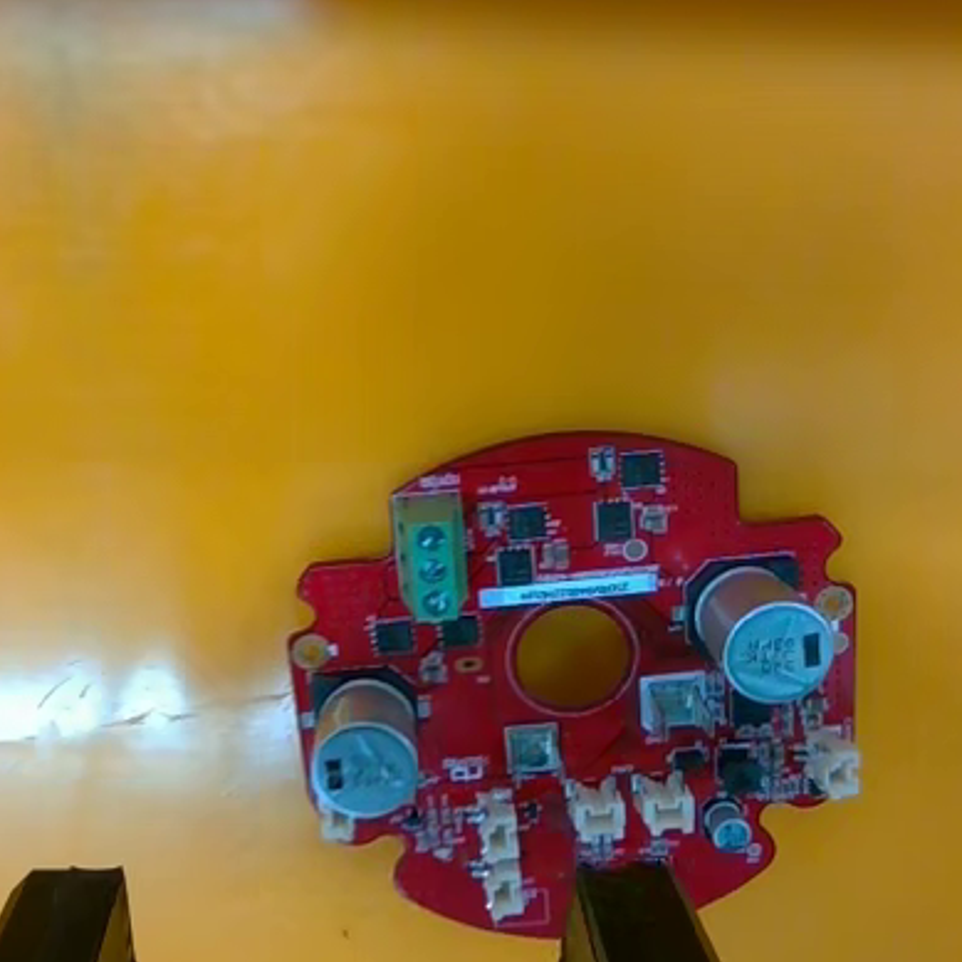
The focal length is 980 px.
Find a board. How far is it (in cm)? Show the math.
Pixel: (579, 673)
Endpoints: (299, 721), (855, 642)
Apparent span = √((855 - 299)² + (721 - 642)²) = 562 px
Real span ≈ 9.3 cm
Distance from the camera = focal length × real span / apparent span = 980 × 9.3 / 562 = 16.2 cm
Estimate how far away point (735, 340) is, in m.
0.146
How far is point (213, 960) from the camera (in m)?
0.196
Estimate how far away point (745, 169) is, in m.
0.136
